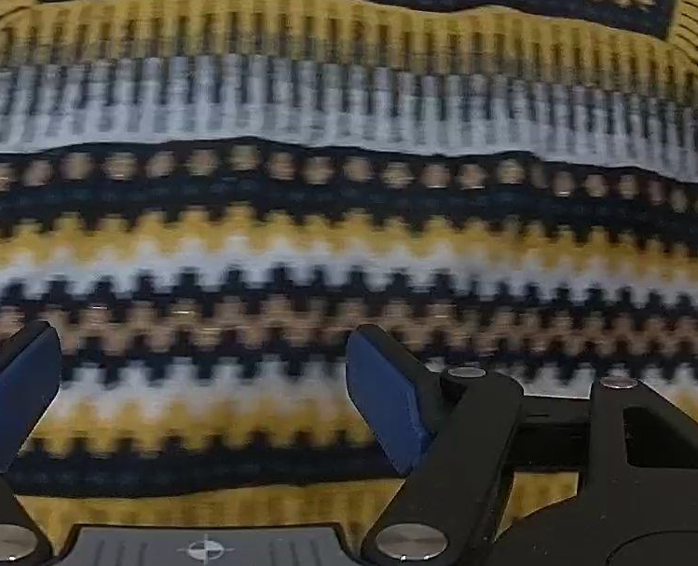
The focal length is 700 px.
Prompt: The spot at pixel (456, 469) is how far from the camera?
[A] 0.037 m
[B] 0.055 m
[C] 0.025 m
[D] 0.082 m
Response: D

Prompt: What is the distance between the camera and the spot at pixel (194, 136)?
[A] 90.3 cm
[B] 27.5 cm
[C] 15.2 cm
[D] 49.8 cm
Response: B

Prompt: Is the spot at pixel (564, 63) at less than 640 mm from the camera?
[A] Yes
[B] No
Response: A

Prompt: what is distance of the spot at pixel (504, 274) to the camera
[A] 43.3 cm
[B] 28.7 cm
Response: B

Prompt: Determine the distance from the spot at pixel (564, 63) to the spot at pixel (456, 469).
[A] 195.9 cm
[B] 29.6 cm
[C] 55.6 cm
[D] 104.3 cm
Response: B

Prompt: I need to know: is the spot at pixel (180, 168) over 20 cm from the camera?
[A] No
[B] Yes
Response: B

